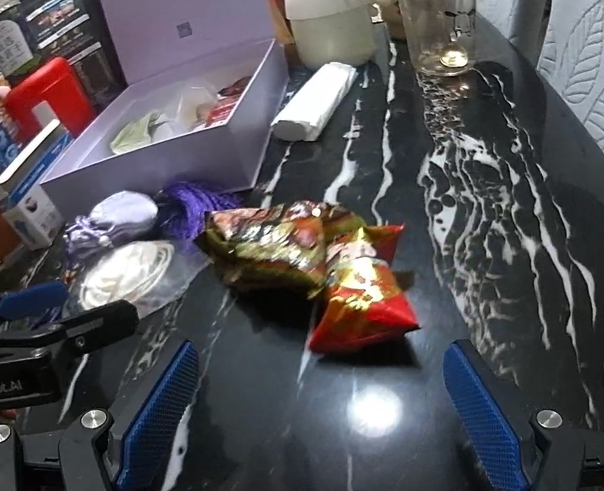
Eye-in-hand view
[request] Along the viewing direction, how far away is the spot at pixel column 263, row 297 in centimetres?
[reply] It's 20.4 cm away.
[request] distance camera the spot at pixel column 240, row 257
Measure in centimetres.
[reply] It's roughly 17.1 cm from the lens.
[request] closer to camera: the spot at pixel column 498, row 97 or the spot at pixel column 552, row 251?
[reply] The spot at pixel column 552, row 251 is the nearer one.
[request] Distance between the spot at pixel column 296, row 193 and the spot at pixel column 552, row 251 please
Measure in centimetres.
[reply] Just about 17.3 cm.
[request] what is distance of the spot at pixel column 157, row 325 to the camera
Measure in centimetres.
[reply] Its depth is about 20.9 cm.
[request] Let me know the depth of the spot at pixel column 544, row 67. Measure in centimetres.
[reply] The camera is 33.1 cm from the spot at pixel column 544, row 67.
[request] Where along the depth axis is the spot at pixel column 296, row 193, counting from the camera in centimetres?
[reply] Close to 26.0 cm.
